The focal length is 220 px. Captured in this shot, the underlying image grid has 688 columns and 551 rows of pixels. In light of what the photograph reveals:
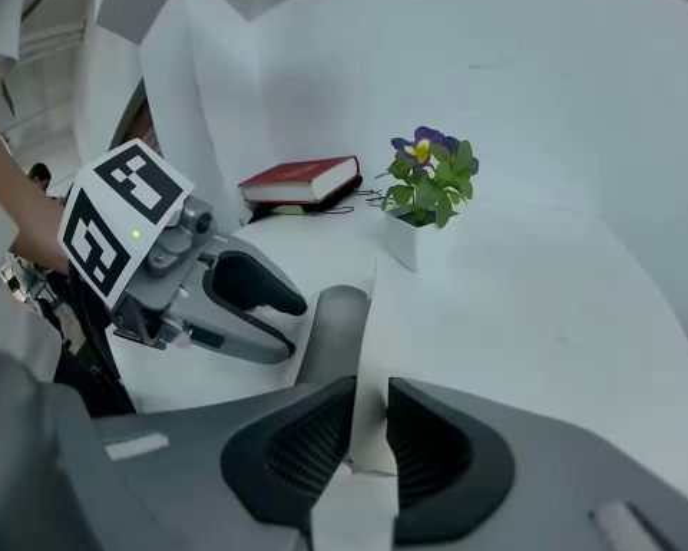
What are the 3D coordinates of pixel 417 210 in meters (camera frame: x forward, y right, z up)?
(0.234, 0.084, 0.076)

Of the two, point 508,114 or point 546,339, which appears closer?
point 546,339

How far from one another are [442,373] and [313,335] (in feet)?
0.372

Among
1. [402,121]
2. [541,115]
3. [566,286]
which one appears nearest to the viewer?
[566,286]

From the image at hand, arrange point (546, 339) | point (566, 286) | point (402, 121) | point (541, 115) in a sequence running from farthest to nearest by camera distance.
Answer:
point (402, 121) > point (541, 115) > point (566, 286) > point (546, 339)

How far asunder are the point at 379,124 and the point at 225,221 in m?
0.456

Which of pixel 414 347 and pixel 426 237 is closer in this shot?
pixel 414 347

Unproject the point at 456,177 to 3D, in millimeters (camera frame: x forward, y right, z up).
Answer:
(182, 107, 97)

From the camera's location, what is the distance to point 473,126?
0.325 m

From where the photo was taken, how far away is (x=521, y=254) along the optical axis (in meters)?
0.222

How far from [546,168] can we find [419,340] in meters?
0.437

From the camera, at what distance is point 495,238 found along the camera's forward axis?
10.35 inches

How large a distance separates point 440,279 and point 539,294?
0.109 m

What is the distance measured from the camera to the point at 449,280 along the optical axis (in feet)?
0.730

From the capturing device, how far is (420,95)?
339 mm

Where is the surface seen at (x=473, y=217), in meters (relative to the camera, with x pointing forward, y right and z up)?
(0.326, 0.221, 0.102)

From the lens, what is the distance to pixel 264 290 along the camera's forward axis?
210mm

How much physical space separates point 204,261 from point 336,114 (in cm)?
47.3

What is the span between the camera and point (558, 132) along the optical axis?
23.8cm

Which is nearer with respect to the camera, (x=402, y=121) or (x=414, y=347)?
(x=414, y=347)

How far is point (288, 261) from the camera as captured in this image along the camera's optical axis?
1.085ft

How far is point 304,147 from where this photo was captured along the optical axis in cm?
54.2

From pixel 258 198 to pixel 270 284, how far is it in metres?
0.388
